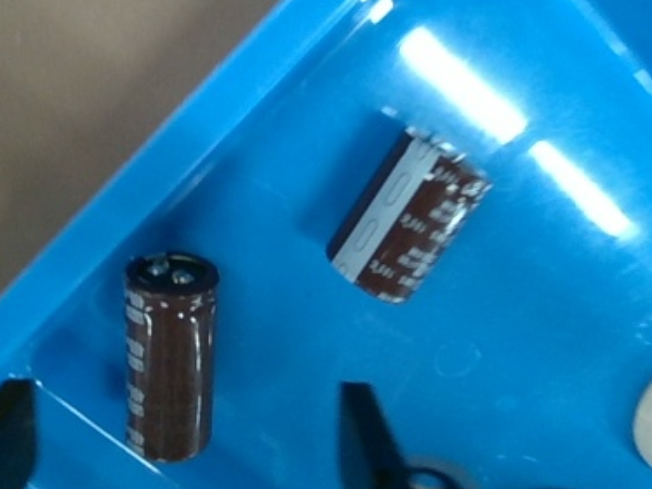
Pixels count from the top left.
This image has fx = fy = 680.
### Suppose the dark brown capacitor at <421, 195> is dragged straight away from the dark cylindrical capacitor at <171, 286>. Which way does it move in the camera's view, left or right?
right

### For a loop over y counting down from height-1 in top-left-origin pixel coordinates, which is reached first, the dark brown capacitor at <421, 195> or the dark cylindrical capacitor at <171, 286>?
the dark cylindrical capacitor

### If a crop mistakenly cut the dark cylindrical capacitor at <171, 286> out of the photo, which half was kept, right or left?
right

### If you read the image row by row starting at the top edge, which of the dark brown capacitor at <421, 195> or the dark cylindrical capacitor at <171, 286> comes up first?
the dark brown capacitor

### Is the gripper's right side, from the camera's view, the side facing the dark brown capacitor at <421, 195>?
yes

